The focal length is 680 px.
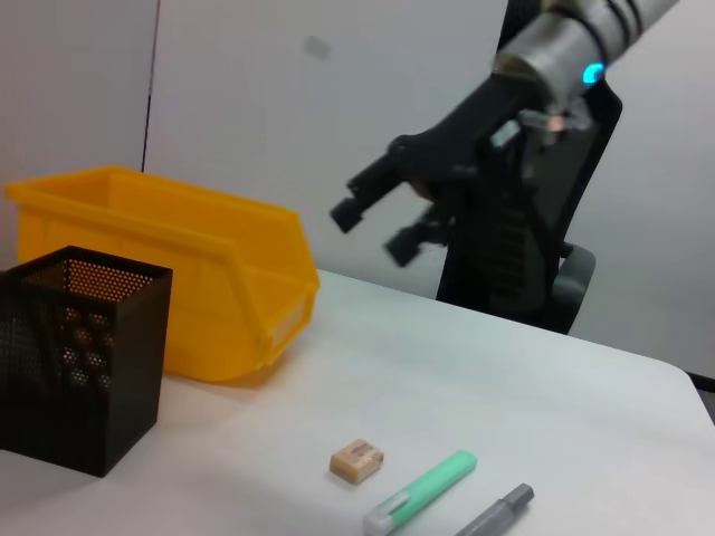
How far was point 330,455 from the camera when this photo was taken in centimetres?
45.9

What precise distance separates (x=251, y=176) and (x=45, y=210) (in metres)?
0.373

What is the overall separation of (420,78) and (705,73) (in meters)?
1.529

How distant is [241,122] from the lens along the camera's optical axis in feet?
2.725

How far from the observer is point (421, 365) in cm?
62.4

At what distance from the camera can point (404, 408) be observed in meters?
0.540

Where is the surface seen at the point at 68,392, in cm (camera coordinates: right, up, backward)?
(-15.6, -6.8, -38.2)

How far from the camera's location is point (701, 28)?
76.13 inches

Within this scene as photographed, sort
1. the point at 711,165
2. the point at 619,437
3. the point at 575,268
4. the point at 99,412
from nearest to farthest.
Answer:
the point at 99,412 → the point at 619,437 → the point at 575,268 → the point at 711,165

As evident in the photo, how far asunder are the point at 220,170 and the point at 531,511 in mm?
571

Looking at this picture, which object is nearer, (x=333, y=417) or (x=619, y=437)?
(x=333, y=417)

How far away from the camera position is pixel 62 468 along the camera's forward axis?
0.396 m

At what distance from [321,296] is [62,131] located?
1.016 feet

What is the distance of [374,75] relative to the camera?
79.6 centimetres

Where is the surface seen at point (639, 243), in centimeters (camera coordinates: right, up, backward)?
(88.5, 8.1, -209.8)

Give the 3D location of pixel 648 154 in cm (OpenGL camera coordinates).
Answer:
(87.5, 34.0, -201.4)

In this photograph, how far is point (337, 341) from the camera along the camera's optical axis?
2.104 ft

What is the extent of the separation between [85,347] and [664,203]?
2015mm

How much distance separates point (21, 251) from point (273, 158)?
377 mm

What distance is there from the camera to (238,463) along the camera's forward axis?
431 mm

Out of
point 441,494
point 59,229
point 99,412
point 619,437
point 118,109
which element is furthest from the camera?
point 118,109

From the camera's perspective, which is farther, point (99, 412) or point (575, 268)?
point (575, 268)

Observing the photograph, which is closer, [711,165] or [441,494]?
[441,494]
